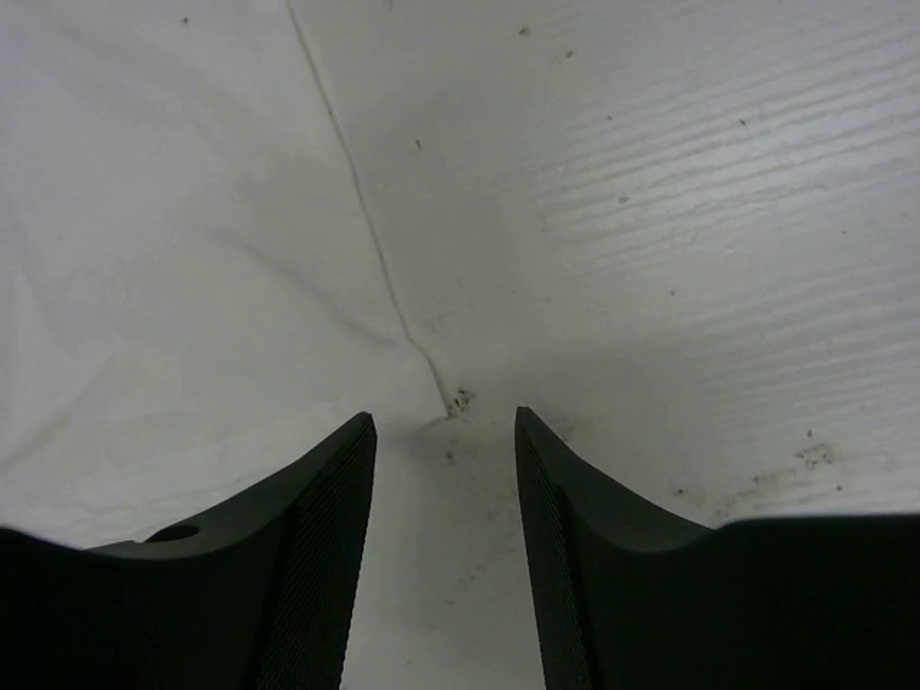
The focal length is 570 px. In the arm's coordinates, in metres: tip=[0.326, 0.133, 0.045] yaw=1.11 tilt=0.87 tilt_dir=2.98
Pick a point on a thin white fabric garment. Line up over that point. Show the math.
Thin white fabric garment: at (199, 316)
Where the gripper would land: (477, 407)
Offset right in the image: about -0.105 m
Offset up in the image: about 0.031 m
Image right, in the arm's axes = (cos(yaw), sin(yaw)) = (cos(1.11), sin(1.11)) = (0.445, 0.896)
Image up, in the arm's axes = (-sin(yaw), cos(yaw)) = (-0.896, 0.445)
Move = offset right * image right + offset up * image up = -0.105 * (0.445, 0.896) + 0.031 * (-0.896, 0.445) = (-0.075, -0.080) m
Goal = tip + move = (0.326, 0.133) + (-0.075, -0.080) = (0.251, 0.053) m
Distance to move = sqrt((-0.075)^2 + (-0.080)^2) = 0.110 m
Already lined up (within 0.02 m)? 0.110 >= 0.02, so no
